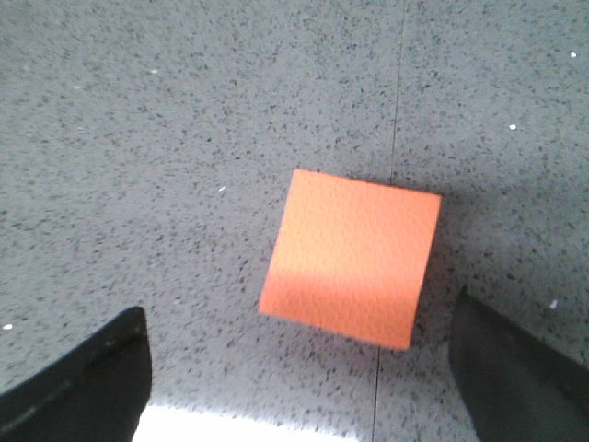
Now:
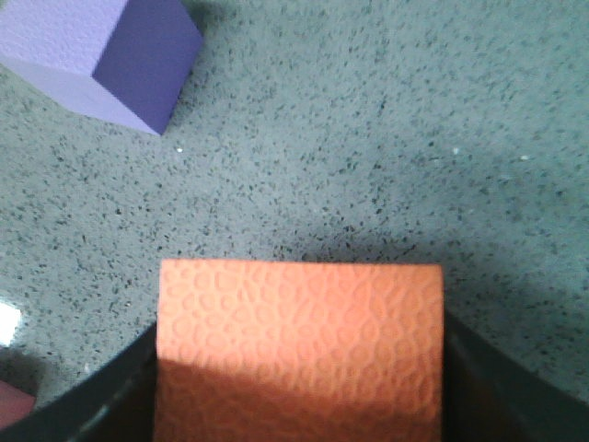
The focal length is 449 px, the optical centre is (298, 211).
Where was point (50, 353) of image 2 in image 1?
out of view
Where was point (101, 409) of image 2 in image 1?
on the gripper
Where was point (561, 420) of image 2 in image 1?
on the gripper
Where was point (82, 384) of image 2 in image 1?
on the gripper
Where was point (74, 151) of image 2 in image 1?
out of view
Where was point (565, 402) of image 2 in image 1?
on the gripper
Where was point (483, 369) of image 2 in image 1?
on the gripper
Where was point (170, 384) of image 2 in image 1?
on the gripper
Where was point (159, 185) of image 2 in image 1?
out of view
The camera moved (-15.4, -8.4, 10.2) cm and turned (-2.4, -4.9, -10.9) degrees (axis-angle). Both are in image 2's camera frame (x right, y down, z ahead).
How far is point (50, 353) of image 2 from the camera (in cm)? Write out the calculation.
In image 1: out of view, so can't triangulate
Estimated depth ≈ 20.0 cm
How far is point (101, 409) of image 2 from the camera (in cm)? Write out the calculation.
In image 1: it moves with the camera, so can't triangulate
Estimated depth ≈ 7.0 cm
